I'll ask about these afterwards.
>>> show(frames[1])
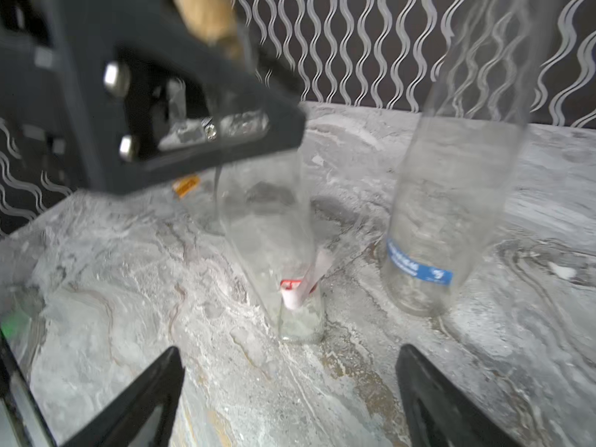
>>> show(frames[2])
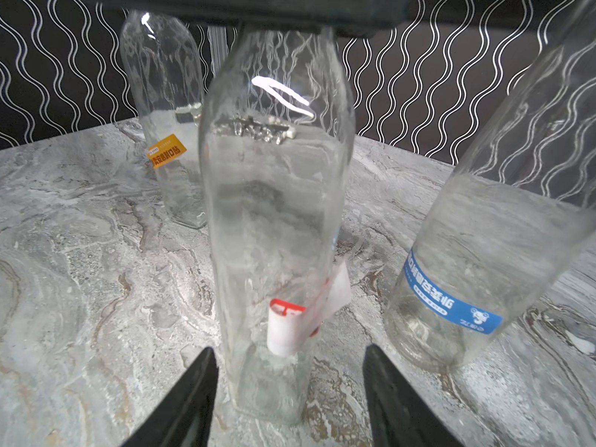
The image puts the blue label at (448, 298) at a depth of 0.17 meters.
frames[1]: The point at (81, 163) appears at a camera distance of 0.08 meters.
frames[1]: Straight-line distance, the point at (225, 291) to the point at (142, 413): 0.26 meters.
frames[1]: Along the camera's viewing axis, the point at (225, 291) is 0.32 meters out.
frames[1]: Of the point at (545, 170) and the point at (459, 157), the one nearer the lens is the point at (459, 157).
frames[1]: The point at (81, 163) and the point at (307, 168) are 0.41 meters apart.
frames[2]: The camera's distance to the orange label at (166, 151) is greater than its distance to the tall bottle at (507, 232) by 0.12 meters.
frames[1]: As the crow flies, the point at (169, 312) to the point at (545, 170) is 0.57 meters.
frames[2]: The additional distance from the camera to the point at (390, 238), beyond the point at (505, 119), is 0.21 meters.
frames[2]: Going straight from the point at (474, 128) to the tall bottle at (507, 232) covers 0.48 meters.
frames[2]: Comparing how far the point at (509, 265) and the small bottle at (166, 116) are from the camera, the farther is the small bottle at (166, 116).
